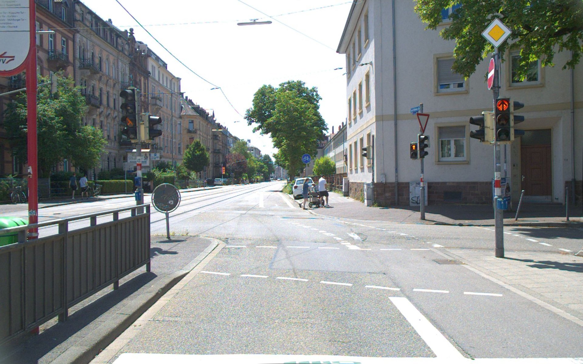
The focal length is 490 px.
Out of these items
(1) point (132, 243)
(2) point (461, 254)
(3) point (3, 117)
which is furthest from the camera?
(3) point (3, 117)

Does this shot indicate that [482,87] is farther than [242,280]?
Yes

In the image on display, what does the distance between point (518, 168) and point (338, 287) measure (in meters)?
17.2

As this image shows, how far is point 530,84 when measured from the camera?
68.7ft

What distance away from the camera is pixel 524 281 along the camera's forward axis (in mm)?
7471

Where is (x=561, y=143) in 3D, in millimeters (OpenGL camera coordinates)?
(10998, 1384, -20327)

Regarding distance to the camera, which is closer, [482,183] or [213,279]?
[213,279]

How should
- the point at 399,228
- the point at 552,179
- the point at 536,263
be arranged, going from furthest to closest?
the point at 552,179
the point at 399,228
the point at 536,263

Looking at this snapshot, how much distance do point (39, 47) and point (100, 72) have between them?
5659 cm

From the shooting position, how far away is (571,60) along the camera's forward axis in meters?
16.9

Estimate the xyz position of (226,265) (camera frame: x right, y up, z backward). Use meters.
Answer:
(-1.22, -1.46, -8.66)

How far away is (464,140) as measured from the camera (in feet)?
72.6

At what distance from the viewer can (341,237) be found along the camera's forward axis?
42.3 feet

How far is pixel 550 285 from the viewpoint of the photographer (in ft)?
23.4

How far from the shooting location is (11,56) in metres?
4.38

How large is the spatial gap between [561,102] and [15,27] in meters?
20.9

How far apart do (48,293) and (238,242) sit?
7247mm

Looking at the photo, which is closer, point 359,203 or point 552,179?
point 552,179

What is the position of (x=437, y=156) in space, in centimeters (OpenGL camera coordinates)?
(643, 98, -2242)

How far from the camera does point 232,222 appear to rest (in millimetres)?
17291

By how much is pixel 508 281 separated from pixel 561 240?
16.7 ft

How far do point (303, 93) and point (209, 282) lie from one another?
57.6 metres

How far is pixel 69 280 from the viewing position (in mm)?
4800
